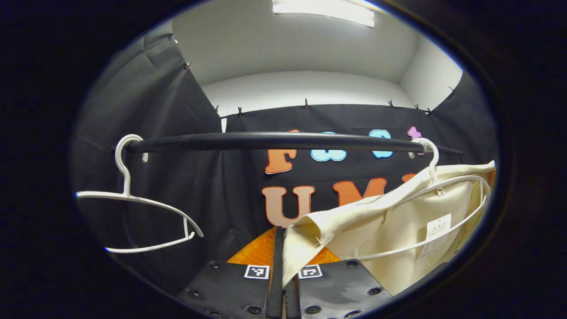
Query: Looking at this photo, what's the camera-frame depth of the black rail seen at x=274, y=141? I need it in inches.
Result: Approx. 5.1 in.
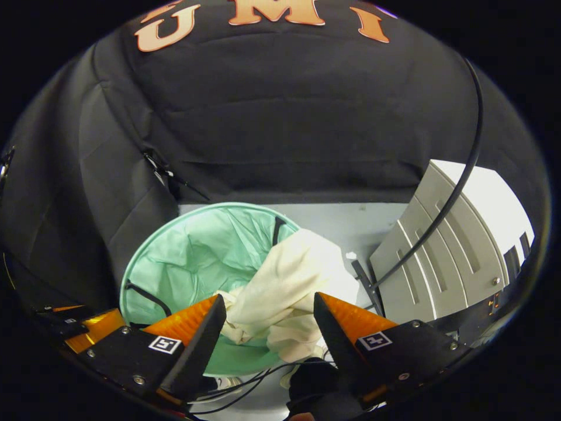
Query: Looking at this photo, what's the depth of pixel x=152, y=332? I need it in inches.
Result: Approx. 2.6 in.
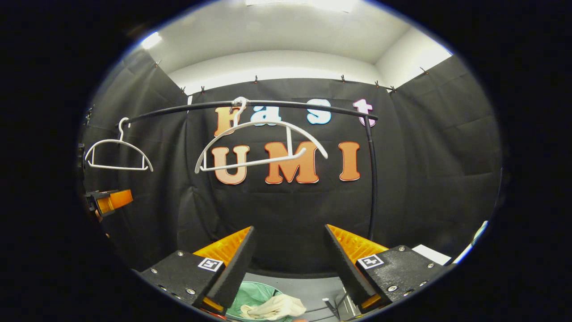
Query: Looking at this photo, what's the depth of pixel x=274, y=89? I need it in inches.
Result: Approx. 44.1 in.
